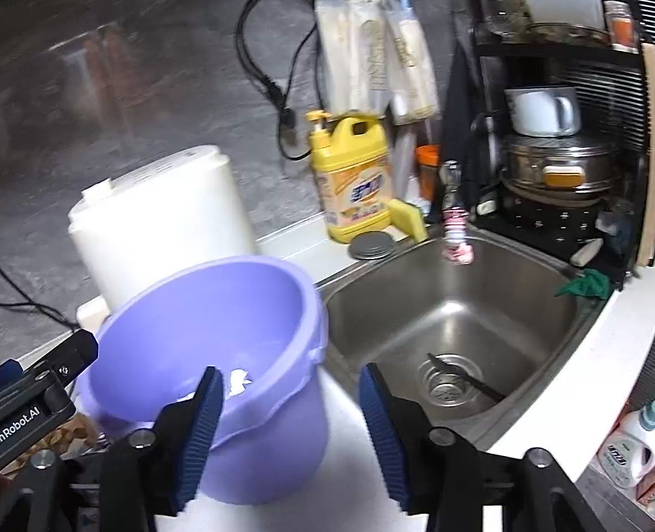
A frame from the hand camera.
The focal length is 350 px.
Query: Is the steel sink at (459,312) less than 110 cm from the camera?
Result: Yes.
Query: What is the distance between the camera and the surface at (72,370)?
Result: Approximately 12.9 cm.
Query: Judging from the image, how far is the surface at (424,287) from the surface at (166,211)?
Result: Approximately 47.1 cm.
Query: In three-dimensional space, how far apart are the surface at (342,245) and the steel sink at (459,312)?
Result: Approximately 26.2 cm.
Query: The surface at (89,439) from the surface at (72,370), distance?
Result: Approximately 28.4 cm.
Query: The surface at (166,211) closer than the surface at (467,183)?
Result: Yes.
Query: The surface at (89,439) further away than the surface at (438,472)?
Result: Yes.
